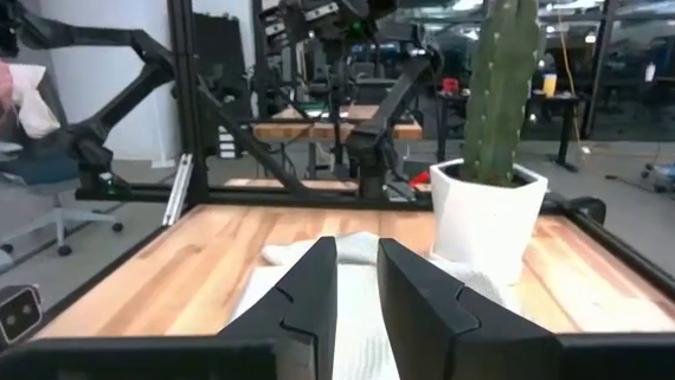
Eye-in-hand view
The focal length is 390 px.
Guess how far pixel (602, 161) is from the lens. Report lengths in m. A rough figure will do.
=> Roughly 4.41 m.
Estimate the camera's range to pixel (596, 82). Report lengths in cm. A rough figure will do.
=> Roughly 437 cm.
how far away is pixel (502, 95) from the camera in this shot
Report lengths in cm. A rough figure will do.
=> Roughly 45 cm.
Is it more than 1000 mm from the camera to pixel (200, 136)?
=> No.
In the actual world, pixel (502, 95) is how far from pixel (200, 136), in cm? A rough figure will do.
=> Roughly 55 cm.
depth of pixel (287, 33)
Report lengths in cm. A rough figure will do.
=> Roughly 51 cm.
